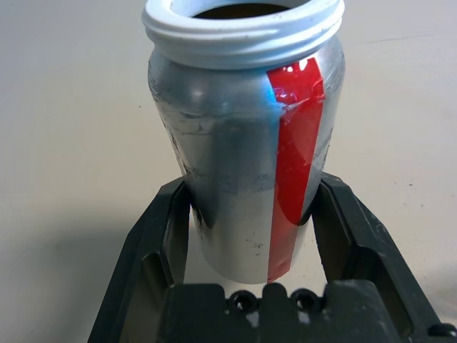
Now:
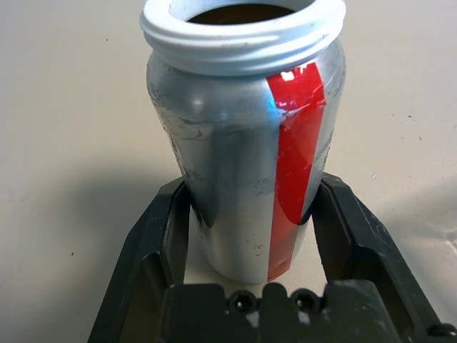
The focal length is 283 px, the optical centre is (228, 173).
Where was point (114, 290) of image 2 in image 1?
on the gripper
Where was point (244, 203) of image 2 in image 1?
moved
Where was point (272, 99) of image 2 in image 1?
moved
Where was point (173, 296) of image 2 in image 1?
on the gripper
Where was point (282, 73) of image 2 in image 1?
moved
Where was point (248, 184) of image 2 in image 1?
moved
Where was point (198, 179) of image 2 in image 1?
on the gripper
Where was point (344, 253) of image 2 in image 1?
on the gripper
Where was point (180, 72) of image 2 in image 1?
on the gripper
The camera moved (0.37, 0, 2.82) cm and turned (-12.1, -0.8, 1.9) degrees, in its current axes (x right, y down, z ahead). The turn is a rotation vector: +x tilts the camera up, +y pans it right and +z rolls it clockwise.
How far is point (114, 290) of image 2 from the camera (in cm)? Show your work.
Same point in image 1: it moves with the camera, so can't triangulate
Depth ≈ 7.0 cm
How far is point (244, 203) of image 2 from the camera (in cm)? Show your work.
Same point in image 1: it moved, so can't triangulate
Depth ≈ 8.7 cm
